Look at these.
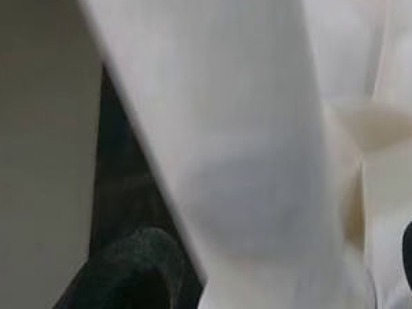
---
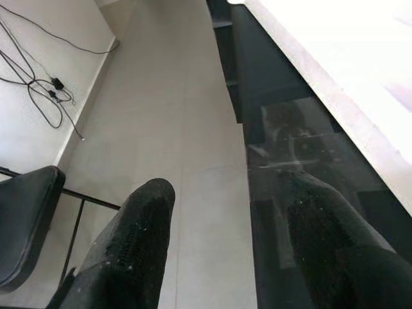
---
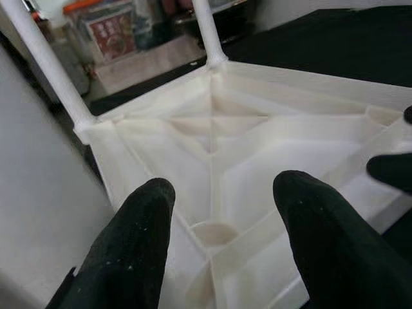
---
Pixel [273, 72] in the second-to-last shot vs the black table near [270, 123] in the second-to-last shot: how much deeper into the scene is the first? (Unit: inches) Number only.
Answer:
1.8
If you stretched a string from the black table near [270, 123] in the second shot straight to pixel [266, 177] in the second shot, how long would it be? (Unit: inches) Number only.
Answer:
2.7
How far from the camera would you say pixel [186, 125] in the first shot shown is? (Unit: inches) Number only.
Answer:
3.6
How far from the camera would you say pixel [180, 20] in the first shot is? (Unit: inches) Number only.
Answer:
3.2
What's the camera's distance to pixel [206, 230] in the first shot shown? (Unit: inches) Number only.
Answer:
4.2
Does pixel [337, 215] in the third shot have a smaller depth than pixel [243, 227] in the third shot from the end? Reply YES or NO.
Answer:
YES
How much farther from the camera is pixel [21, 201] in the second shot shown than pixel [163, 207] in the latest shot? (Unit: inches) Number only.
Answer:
30.2
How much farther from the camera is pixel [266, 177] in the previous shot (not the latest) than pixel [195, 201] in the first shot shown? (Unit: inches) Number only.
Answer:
5.0
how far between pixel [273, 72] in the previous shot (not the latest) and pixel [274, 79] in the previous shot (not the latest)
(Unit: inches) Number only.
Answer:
0.5
